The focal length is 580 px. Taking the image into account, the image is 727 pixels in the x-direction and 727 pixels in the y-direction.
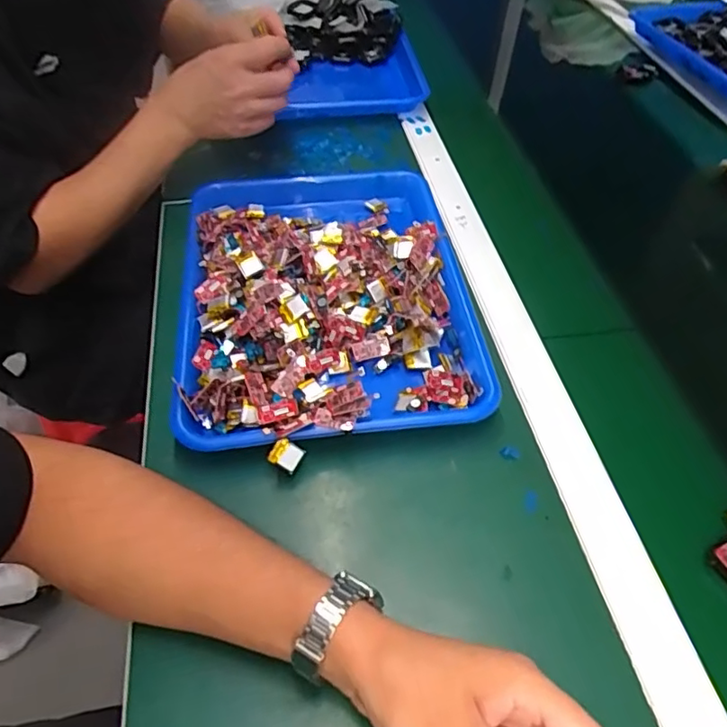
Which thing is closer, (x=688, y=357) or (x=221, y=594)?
(x=221, y=594)

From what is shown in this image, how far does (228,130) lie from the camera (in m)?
0.592

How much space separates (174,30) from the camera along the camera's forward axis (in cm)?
76.1

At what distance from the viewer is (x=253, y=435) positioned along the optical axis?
0.420 m

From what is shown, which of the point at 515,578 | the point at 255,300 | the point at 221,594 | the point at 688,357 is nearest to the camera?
the point at 221,594

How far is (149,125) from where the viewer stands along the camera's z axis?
1.919 feet

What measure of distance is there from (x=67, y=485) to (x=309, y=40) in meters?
0.746

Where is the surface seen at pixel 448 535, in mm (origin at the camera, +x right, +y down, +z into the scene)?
(58, 118, 401)

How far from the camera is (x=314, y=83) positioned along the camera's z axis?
855mm

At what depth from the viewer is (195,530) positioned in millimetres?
342

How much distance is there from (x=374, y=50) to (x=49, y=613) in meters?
1.061

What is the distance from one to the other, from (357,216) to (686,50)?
0.575m

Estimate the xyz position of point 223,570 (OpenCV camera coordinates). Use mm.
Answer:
(-78, 116, 325)

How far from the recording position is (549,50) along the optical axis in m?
1.133

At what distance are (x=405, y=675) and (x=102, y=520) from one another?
190 mm

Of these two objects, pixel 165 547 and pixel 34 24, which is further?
pixel 34 24

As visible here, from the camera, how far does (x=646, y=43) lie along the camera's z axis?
0.919 meters

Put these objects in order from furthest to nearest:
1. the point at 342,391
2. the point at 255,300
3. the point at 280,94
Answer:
the point at 280,94
the point at 255,300
the point at 342,391

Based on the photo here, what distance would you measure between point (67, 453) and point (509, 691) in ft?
0.945

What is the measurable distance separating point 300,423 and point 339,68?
0.635 metres

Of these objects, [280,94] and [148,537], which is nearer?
[148,537]

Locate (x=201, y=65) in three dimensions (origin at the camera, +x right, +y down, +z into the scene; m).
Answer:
(-0.153, -0.282, 0.553)

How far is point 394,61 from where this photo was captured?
0.854m
